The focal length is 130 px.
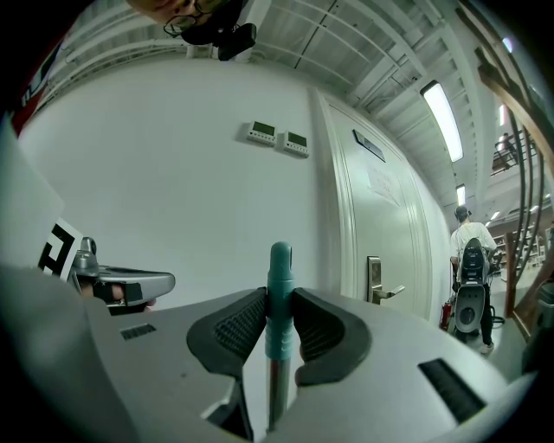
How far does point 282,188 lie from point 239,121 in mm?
265

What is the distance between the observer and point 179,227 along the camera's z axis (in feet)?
0.748

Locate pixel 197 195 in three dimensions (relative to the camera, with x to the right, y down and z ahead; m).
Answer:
(-0.177, -0.058, 0.256)

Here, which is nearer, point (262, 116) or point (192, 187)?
point (192, 187)

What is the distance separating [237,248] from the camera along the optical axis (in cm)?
26.2

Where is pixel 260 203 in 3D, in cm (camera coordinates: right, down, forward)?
(-4.3, -4.5, 30.5)

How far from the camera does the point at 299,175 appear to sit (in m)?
0.369

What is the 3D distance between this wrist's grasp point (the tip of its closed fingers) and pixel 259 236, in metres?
0.183

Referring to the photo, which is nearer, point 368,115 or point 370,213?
point 370,213

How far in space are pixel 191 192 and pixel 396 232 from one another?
0.822 m

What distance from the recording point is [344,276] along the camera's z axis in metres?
0.304

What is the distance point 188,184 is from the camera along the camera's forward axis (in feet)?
0.829

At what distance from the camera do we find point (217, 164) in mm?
288

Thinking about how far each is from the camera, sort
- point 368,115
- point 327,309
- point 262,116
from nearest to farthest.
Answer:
point 327,309 → point 262,116 → point 368,115

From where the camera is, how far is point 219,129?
312mm

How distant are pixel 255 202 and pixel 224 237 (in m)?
0.107

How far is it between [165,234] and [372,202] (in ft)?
2.275

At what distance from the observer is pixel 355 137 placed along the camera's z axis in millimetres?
602

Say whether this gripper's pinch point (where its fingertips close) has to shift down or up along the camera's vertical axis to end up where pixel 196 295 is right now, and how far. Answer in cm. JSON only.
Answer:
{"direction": "down", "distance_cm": 8.8}

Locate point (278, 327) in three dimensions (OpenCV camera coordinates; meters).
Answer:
(-0.001, 0.090, 0.095)

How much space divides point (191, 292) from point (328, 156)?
0.541 m

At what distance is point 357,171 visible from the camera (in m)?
0.500

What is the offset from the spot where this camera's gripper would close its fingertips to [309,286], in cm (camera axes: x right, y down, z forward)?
(8.1, 10.3, 19.0)

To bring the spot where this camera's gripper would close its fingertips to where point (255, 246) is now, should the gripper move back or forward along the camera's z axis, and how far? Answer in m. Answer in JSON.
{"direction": "forward", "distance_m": 0.170}

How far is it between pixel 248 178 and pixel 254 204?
0.070m

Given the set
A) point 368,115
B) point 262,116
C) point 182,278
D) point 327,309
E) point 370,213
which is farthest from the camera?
point 368,115

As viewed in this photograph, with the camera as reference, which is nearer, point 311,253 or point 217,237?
point 217,237
